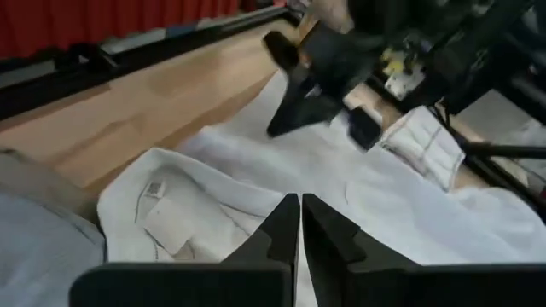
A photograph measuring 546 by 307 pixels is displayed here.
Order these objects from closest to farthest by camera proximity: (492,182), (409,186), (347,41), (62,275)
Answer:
(62,275) < (347,41) < (409,186) < (492,182)

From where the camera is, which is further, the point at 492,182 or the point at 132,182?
the point at 492,182

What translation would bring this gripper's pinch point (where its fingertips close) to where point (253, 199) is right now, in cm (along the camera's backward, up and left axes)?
(-19.4, -2.8, 3.4)

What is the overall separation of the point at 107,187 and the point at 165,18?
0.767ft

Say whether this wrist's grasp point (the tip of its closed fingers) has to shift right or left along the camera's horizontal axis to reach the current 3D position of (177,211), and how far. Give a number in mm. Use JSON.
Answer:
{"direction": "left", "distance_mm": 106}

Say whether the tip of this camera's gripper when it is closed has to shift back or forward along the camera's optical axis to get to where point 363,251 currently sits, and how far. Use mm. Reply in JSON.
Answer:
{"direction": "back", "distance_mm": 48}

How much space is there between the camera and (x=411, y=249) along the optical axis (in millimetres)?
383

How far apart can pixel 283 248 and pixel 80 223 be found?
0.234 metres

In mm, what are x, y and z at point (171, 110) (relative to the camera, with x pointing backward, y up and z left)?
(-355, 59, 134)

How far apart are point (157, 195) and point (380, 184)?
322 mm

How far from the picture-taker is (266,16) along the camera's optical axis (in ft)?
1.921

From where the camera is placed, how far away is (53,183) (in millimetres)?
249

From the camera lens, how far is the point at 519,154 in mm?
536

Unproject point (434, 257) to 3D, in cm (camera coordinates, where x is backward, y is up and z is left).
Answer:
(-39.0, -14.4, -22.7)

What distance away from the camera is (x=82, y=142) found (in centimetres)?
28.4

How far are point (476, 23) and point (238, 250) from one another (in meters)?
0.594

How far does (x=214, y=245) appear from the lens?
26.7cm

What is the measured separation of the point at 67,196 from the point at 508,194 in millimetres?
684

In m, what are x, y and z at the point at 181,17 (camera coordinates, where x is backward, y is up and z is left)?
(-0.379, 0.192, 0.130)

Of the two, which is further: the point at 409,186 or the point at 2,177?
the point at 409,186

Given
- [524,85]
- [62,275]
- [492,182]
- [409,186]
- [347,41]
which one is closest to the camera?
[62,275]

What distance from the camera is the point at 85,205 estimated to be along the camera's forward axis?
25.2 centimetres

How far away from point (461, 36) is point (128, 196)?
1.930ft

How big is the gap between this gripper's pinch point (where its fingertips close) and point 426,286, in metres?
0.075

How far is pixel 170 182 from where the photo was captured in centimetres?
28.2

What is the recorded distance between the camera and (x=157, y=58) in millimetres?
392
